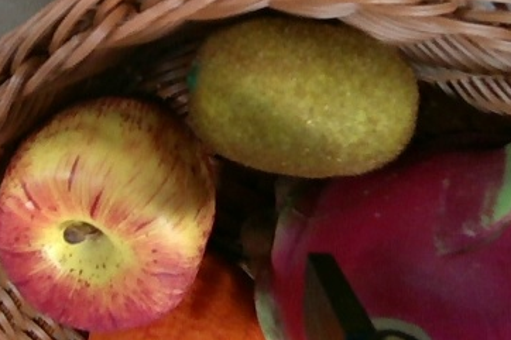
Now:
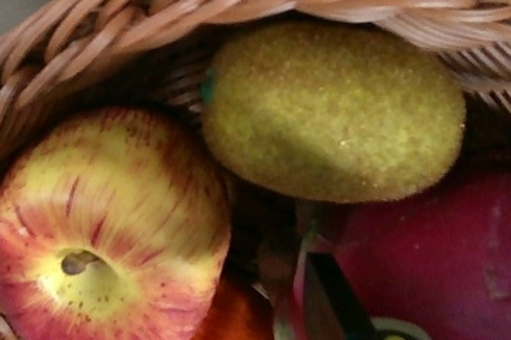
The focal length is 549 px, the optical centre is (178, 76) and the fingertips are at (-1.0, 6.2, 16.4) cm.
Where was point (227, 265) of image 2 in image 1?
[212, 239]
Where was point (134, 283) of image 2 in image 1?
[128, 250]
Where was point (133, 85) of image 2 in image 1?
[126, 76]
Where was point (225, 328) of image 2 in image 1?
[211, 297]
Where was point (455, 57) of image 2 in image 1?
[413, 49]
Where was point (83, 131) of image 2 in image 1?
[82, 117]
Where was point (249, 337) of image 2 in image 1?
[232, 306]
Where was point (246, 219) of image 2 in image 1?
[230, 202]
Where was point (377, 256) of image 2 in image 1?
[343, 225]
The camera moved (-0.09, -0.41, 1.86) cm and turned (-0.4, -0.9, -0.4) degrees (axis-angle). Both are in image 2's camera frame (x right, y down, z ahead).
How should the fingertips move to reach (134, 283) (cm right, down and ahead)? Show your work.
Match in image 1: (128, 250)
Lens distortion: small
Corrected for the turn = (128, 250) rotated by (0.4, 0.9, 0.4) degrees = (136, 245)
Disparity in y = 245 − 283 = -38 px
Pixels from centre = 245 − 76 = 169 px
Depth = (focal length × move down − pixels from centre × move ahead) / disparity = (549 × (-0.41) − 169 × 1.86) / (-38) = (-225.09 − 314.34) / (-38) = -539.43 / (-38) = 14.2 cm
Right of the camera = (x − centre x) × depth / focal length = (134 − 178) × 14.2 / 549 = -1.1 cm
Down from the camera = (y − centre y) × depth / focal length = (283 − 76) × 14.2 / 549 = 5.4 cm
Offset = (right, down, depth) − fingertips = (-1.1, 5.4, 14.2) − (-1.0, 6.2, 16.4) = (-0.1, -0.8, -2.2) cm
Would the fingertips close on that exact spot? maybe
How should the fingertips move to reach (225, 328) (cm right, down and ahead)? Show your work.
Match in image 1: (211, 297)
Lens distortion: small
Corrected for the turn = (211, 297) rotated by (0.4, 0.9, 0.4) degrees = (218, 293)
Disparity in y = 293 − 328 = -35 px
Pixels from centre = 293 − 76 = 217 px
Depth = (focal length × move down − pixels from centre × move ahead) / disparity = (549 × (-0.41) − 217 × 1.86) / (-35) = (-225.09 − 403.62) / (-35) = -628.71 / (-35) = 18.0 cm
Right of the camera = (x − centre x) × depth / focal length = (225 − 178) × 18.0 / 549 = 1.5 cm
Down from the camera = (y − centre y) × depth / focal length = (328 − 76) × 18.0 / 549 = 8.3 cm
Offset = (right, down, depth) − fingertips = (1.5, 8.3, 18.0) − (-1.0, 6.2, 16.4) = (2.5, 2.1, 1.6) cm
Would the fingertips close on that exact spot? no
